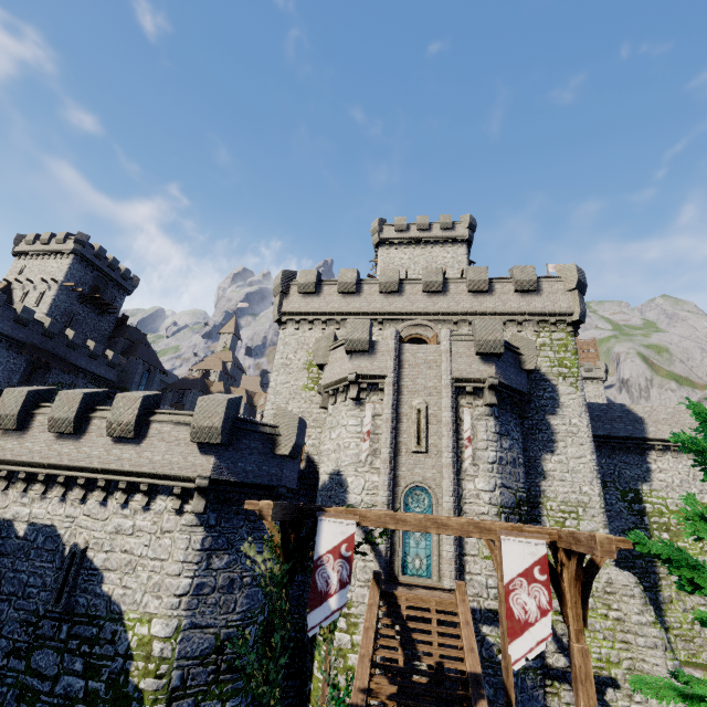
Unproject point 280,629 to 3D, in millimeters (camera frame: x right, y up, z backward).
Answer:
(-1489, -5586, -7164)

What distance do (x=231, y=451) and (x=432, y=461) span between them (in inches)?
367

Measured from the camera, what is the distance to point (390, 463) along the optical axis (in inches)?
669

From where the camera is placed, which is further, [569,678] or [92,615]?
[569,678]

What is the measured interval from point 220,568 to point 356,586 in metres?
5.93

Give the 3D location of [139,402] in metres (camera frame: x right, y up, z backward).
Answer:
(-9.18, -2.11, -15.18)

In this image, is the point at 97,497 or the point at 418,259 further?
the point at 418,259

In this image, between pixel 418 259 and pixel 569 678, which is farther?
pixel 418 259

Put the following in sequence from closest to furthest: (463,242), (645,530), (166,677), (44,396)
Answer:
(166,677)
(44,396)
(645,530)
(463,242)

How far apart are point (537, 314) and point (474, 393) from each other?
8528 mm

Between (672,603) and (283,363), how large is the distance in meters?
29.1

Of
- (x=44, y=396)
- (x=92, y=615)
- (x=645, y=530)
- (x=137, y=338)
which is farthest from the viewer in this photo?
(x=137, y=338)

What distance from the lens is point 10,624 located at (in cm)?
1333

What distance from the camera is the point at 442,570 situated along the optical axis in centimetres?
1534

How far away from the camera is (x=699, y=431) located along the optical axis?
555 cm

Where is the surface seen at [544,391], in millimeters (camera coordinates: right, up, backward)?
(11362, -2272, -21078)

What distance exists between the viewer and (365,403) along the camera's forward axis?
18.9 meters

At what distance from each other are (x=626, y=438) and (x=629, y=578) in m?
13.1

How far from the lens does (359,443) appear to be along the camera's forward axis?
18109mm

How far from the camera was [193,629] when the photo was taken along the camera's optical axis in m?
12.8

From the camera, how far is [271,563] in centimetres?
759

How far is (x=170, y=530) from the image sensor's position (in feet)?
45.4

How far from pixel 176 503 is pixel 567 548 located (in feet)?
44.4
